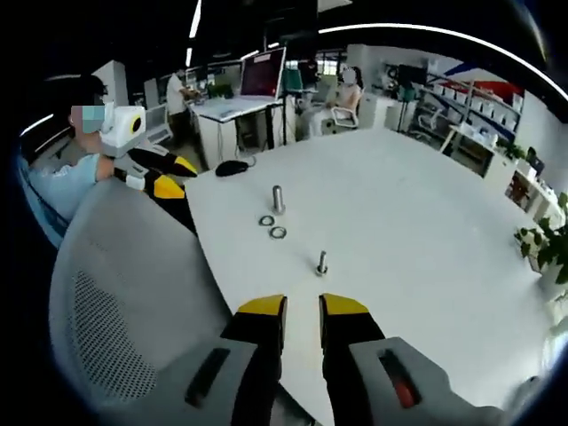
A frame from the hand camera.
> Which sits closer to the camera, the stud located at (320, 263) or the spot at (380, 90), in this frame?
stud located at (320, 263)
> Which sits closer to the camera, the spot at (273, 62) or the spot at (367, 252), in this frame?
spot at (367, 252)
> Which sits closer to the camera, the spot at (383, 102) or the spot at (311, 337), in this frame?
spot at (311, 337)
